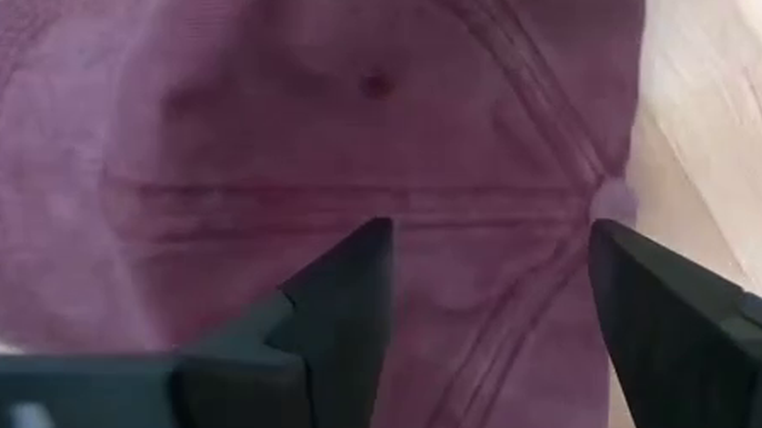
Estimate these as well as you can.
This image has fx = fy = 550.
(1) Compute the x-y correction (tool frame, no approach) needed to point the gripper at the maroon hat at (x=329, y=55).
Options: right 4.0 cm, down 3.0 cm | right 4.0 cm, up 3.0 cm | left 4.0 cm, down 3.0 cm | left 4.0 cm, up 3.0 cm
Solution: left 4.0 cm, up 3.0 cm
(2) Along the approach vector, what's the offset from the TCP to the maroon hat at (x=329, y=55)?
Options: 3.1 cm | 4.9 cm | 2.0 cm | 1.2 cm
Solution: 4.9 cm
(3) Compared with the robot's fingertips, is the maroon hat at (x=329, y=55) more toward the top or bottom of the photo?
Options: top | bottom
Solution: top
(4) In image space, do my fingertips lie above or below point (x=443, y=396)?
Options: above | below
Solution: above
